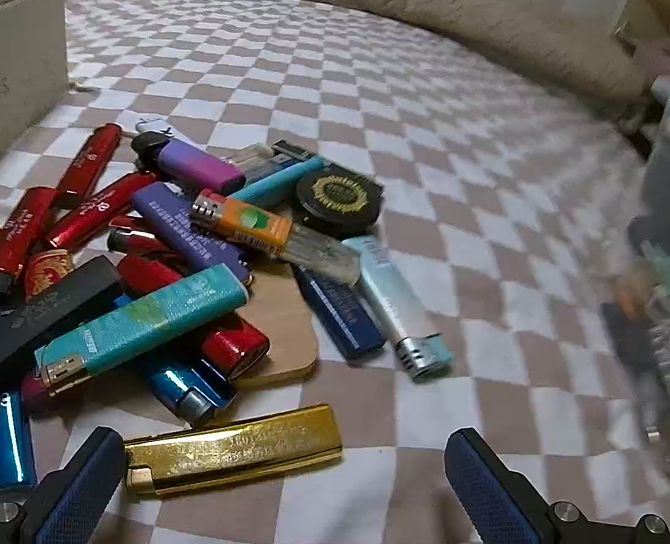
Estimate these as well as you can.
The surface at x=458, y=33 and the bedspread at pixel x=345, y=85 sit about 24.5 in from each other.
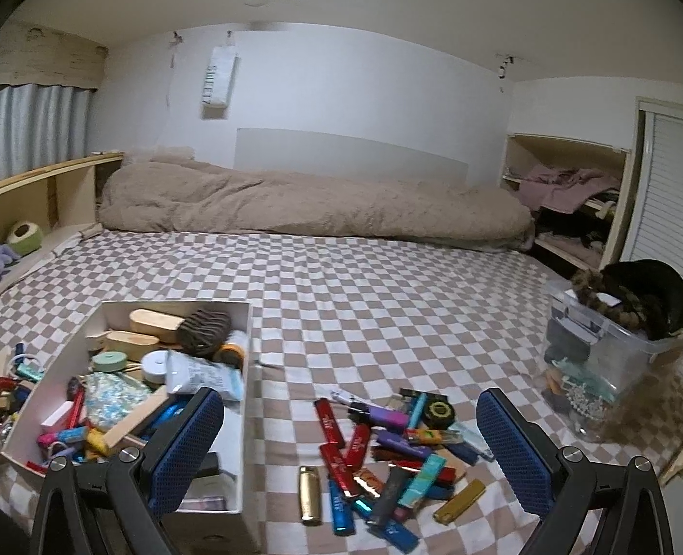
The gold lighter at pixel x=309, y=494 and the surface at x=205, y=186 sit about 44.2 in from each other.
